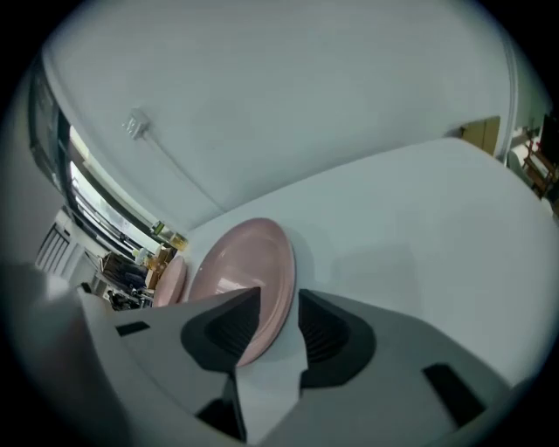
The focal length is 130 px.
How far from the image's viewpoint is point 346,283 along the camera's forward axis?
0.478 feet

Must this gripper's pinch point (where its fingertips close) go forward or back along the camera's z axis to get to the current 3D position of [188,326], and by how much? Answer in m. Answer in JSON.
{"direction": "back", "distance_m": 0.062}

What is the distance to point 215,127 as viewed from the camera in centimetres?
32.4

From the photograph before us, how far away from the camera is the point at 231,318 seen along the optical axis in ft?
0.221

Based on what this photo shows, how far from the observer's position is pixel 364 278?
137 mm

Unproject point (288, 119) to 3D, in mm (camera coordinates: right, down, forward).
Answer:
(23, -296, 315)

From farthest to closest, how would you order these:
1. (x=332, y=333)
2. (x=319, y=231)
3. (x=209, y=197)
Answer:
1. (x=209, y=197)
2. (x=319, y=231)
3. (x=332, y=333)

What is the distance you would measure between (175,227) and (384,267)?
0.858 metres

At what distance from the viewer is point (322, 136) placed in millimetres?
347

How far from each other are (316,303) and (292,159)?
1.376 feet

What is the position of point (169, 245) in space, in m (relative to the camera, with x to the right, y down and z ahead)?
(-0.669, 0.132, 0.647)

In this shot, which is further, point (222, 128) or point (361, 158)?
point (361, 158)

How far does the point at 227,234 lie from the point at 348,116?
1.535ft

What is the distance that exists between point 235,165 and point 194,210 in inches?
13.01

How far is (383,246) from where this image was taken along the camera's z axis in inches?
5.70

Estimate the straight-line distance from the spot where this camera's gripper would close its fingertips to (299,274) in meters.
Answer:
0.091

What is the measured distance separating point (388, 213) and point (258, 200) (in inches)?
13.69

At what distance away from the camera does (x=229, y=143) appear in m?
0.364

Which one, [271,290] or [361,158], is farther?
[361,158]

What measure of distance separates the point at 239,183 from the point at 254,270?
35.4 centimetres

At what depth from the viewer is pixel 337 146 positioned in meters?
0.365

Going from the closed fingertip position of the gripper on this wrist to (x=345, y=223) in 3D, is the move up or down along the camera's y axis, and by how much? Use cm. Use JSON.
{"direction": "up", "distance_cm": 5.4}

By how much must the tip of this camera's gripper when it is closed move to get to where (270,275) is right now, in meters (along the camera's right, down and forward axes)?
(-0.010, 0.031, 0.100)

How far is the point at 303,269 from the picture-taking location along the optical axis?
189mm

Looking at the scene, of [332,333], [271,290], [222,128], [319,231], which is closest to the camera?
[332,333]

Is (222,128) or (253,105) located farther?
(222,128)

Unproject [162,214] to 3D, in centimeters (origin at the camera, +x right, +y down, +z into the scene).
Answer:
(-62.2, -5.0, 55.4)
